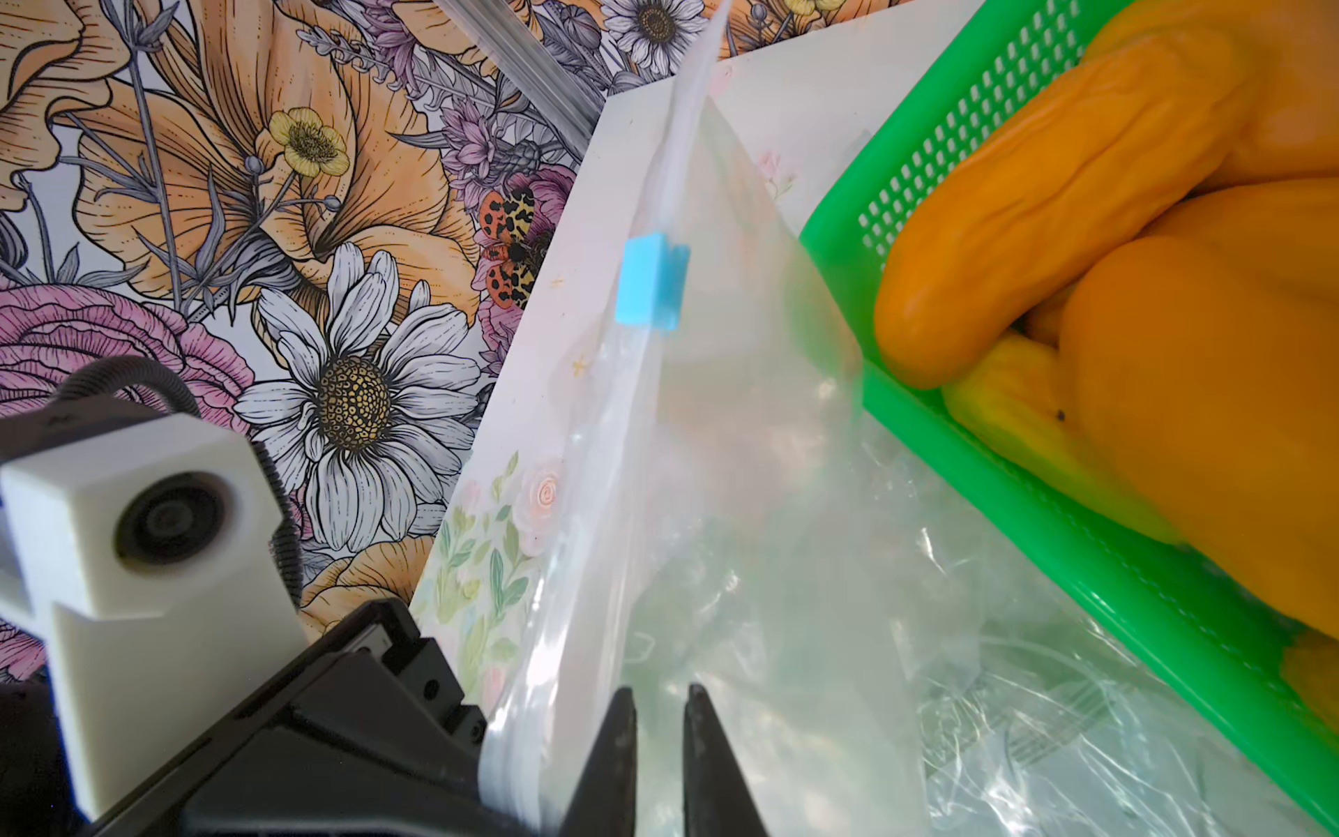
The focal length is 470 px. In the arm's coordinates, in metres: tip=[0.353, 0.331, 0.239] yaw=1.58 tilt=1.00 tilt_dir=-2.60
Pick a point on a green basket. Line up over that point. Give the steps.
Green basket: at (1192, 635)
Where the gripper would land: (904, 653)
Error right in the image ≈ 0.099 m
Error up in the image ≈ 0.013 m
Image right, in the arm's axes = (cos(yaw), sin(yaw)) = (cos(1.58), sin(1.58)) = (-0.009, 1.000)
Image up, in the arm's axes = (-sin(yaw), cos(yaw)) = (-1.000, -0.009)
Move = error right * image right + error up * image up = 0.099 * (-0.009, 1.000) + 0.013 * (-1.000, -0.009) = (-0.014, 0.099) m
Goal = tip + move = (0.353, 0.331) + (-0.014, 0.099) = (0.339, 0.430) m
Length of the move = sqrt((-0.014)^2 + 0.099^2) = 0.100 m
Lined up already (within 0.02 m)? 0.100 >= 0.02, so no
